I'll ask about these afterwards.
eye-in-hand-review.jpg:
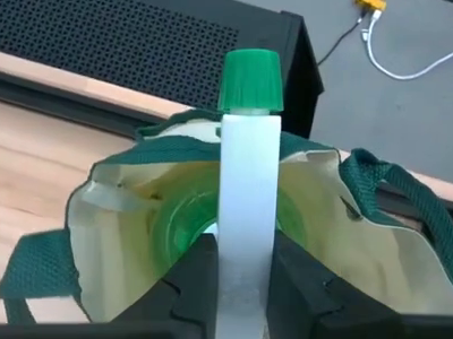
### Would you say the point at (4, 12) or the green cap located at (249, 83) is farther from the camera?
The point at (4, 12) is the more distant one.

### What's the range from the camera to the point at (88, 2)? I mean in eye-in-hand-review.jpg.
It's about 19.4 in away.

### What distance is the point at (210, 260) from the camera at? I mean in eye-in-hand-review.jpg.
I'd say 3.2 in.

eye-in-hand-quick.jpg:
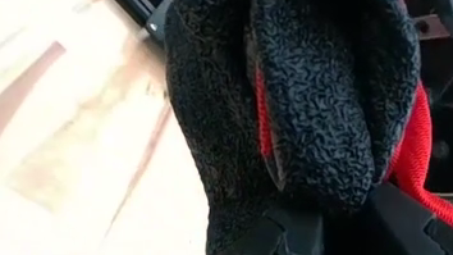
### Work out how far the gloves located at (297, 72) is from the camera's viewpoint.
I'd say 3.4 in.

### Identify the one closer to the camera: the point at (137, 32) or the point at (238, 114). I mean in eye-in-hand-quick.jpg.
The point at (238, 114) is closest.

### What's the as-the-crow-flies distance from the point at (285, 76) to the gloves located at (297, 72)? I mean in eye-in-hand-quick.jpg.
It's about 0.1 in.

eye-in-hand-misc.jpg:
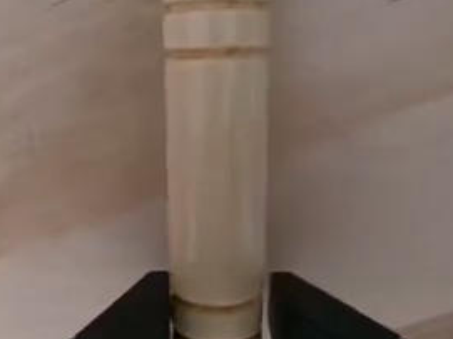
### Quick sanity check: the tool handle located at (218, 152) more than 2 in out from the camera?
yes

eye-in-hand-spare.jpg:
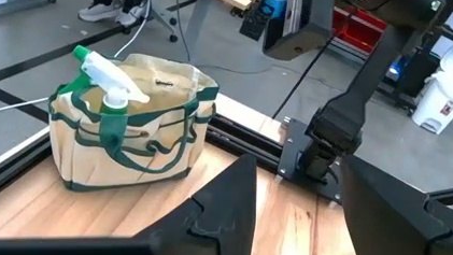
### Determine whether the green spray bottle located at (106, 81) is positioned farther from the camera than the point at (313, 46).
yes

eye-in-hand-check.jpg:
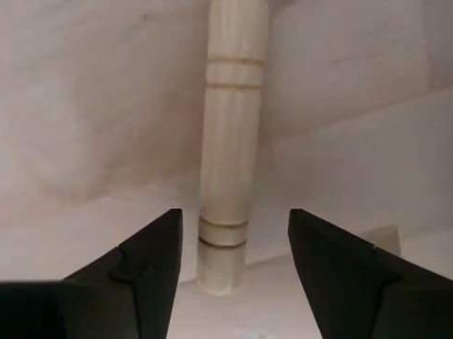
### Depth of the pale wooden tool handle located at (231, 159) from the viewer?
The pale wooden tool handle located at (231, 159) sits about 3.8 in away.

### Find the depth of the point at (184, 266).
Around 5.0 in.

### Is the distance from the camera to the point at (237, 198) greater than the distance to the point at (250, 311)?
no

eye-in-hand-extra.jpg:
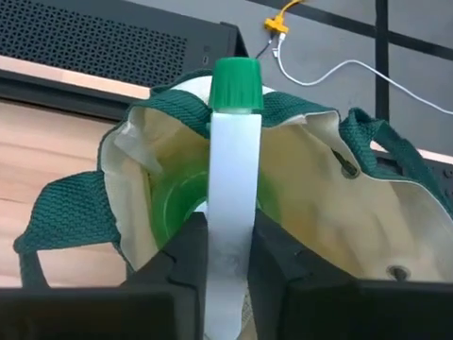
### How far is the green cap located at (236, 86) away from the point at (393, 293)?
~2.7 in

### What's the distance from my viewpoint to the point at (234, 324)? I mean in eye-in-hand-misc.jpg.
Depth: 3.7 in.

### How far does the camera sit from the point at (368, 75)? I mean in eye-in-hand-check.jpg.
4.1 in, roughly.

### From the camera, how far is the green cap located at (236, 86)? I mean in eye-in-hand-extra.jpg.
Depth: 3.6 in.

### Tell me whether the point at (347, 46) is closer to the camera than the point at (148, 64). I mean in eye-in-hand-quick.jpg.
yes

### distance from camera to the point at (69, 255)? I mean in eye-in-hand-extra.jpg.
It's about 8.8 in away.

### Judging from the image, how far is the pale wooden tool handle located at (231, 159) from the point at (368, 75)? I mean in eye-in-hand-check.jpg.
roughly 2.2 in

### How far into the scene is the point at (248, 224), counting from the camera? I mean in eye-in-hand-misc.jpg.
3.7 in from the camera.

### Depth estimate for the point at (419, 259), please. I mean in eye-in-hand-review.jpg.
The camera is 6.2 in from the point at (419, 259).

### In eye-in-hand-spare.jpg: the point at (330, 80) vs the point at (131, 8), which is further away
The point at (330, 80), I'd say.

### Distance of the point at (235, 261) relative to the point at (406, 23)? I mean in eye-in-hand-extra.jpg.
Roughly 77.2 in in a straight line.

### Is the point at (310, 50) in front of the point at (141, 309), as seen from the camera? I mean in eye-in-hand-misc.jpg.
no

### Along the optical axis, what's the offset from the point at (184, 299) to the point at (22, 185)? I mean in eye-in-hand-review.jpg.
by 8.4 in

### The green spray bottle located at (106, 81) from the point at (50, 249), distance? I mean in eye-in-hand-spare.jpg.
15.4 in or so.

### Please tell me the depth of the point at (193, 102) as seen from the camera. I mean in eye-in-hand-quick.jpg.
Maybe 4.3 in.

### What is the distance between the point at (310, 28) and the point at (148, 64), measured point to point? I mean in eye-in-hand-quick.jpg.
18.5 in or so.

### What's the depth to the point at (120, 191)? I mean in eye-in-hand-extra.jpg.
I'd estimate 4.6 in.

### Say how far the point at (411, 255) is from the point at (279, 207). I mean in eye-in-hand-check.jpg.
Close to 2.3 in.

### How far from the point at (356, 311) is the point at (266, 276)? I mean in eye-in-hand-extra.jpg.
Estimated: 1.3 in.

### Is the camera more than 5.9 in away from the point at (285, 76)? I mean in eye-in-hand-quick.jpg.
no

